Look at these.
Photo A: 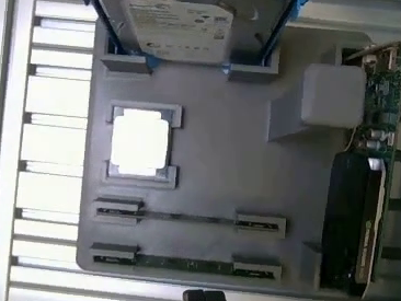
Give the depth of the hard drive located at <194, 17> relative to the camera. about 24.4 centimeters
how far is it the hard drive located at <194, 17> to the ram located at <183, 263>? about 18.8 centimeters
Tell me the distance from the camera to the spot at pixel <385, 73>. about 28.3 centimeters
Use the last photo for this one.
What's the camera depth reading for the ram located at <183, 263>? about 33.6 centimeters
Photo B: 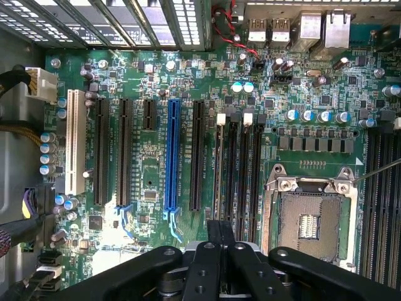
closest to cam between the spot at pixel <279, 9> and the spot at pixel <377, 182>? the spot at pixel <279, 9>
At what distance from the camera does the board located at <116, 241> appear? about 21.4 centimeters
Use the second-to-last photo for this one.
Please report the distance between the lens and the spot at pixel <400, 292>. about 34.9 centimeters
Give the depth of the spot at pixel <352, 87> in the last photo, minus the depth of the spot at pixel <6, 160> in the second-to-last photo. -14.7 centimeters
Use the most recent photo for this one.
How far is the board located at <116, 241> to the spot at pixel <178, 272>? about 13.4 centimeters
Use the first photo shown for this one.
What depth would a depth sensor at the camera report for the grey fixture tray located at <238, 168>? about 34.2 centimeters
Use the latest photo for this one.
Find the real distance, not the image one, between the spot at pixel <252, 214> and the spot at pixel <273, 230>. about 2.3 centimeters
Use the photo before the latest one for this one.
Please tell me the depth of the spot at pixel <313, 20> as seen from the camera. about 35.6 centimeters
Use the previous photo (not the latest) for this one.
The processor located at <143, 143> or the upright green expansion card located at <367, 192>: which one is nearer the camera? the upright green expansion card
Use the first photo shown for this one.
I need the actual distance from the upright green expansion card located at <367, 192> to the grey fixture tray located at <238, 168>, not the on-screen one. about 10.3 centimeters
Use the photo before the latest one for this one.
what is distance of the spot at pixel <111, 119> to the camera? about 33.3 centimeters
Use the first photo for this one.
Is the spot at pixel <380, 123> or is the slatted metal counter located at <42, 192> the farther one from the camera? the slatted metal counter located at <42, 192>
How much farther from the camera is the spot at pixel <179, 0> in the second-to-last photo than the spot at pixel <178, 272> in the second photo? 12.3 centimeters
